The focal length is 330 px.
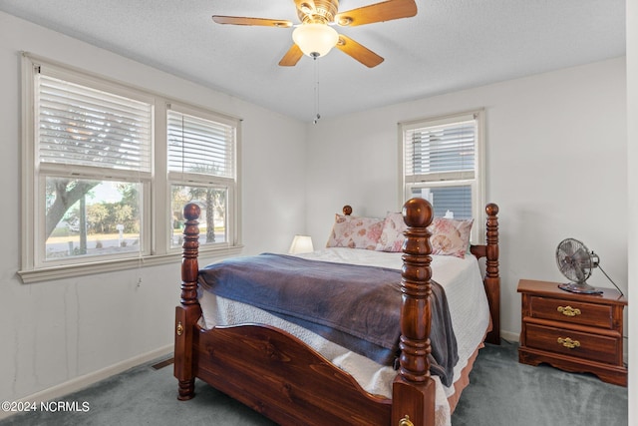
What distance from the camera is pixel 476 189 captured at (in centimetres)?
322

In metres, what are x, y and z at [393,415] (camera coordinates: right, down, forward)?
(0.30, 0.81, 1.32)

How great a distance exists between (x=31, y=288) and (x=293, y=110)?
9.46 ft

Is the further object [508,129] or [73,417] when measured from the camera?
[508,129]

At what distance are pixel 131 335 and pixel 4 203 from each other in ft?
4.13

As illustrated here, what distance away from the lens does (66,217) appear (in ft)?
7.58

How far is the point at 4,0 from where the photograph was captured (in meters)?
1.90

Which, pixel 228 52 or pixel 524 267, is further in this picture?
pixel 524 267

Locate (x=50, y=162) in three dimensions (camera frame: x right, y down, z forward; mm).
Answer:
(-1787, -338, 2205)

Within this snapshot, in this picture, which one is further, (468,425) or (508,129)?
(508,129)

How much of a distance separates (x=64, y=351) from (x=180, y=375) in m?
0.86

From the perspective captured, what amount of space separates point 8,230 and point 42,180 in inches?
14.4

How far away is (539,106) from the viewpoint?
2910 mm

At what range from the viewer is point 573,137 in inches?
109

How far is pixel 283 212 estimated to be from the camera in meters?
4.07

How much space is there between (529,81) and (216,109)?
9.53ft

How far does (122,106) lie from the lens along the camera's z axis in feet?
8.46

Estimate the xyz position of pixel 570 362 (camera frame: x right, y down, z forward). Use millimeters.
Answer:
(1811, 1076, 2385)

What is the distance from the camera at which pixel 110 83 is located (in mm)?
2480

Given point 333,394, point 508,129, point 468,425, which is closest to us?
point 333,394

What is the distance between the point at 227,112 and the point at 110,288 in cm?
193

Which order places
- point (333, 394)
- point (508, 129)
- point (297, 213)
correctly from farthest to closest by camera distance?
point (297, 213) > point (508, 129) > point (333, 394)

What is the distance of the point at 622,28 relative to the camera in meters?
2.16
